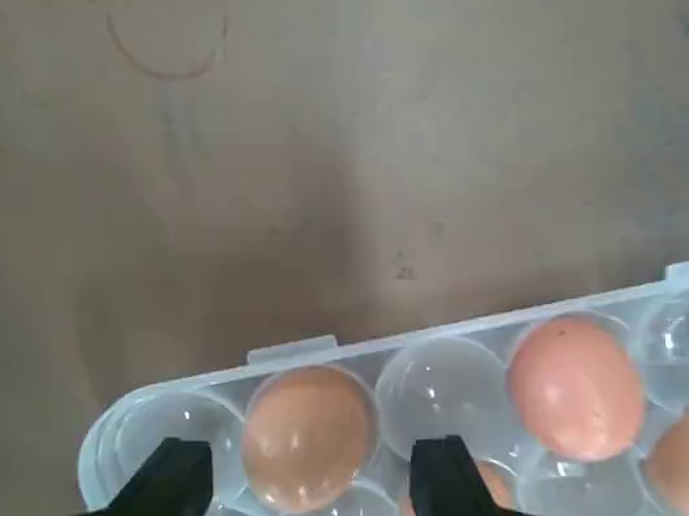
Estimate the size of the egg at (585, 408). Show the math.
Physical size ~ 4.7 cm
Opposite edges: (544, 323), (610, 457)
Size in pixels = sqrt((610 - 544)**2 + (457 - 323)**2) = 149 px
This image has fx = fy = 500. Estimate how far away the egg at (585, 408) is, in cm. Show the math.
Distance from the camera = focal length * physical size / size in pixels = 500 * 4.7 / 149 = 15.8 cm
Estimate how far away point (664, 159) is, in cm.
19.2
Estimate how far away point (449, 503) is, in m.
0.102
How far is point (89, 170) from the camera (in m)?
0.187
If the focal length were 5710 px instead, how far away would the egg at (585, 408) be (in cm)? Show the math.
Distance from the camera = focal length * physical size / size in pixels = 5710 * 4.7 / 149 = 180.1 cm
